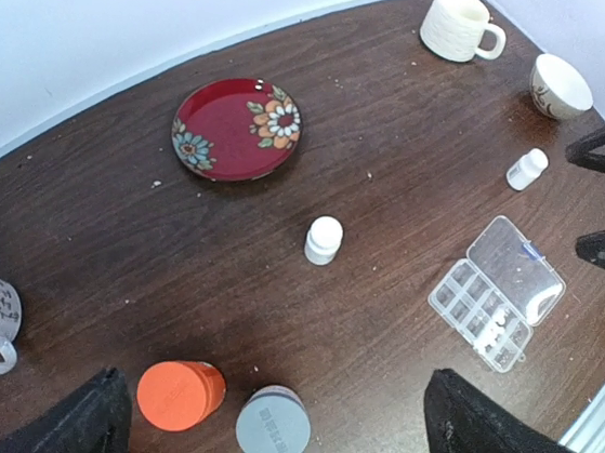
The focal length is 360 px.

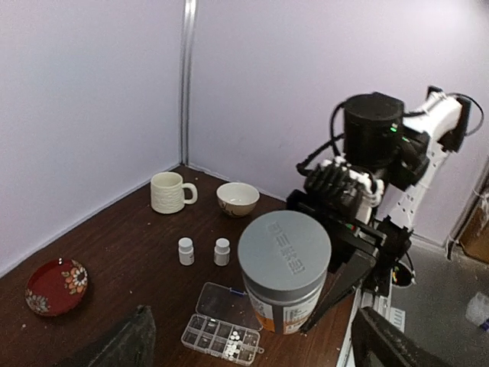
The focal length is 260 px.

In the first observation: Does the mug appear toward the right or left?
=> Right
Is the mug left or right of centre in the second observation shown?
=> Left
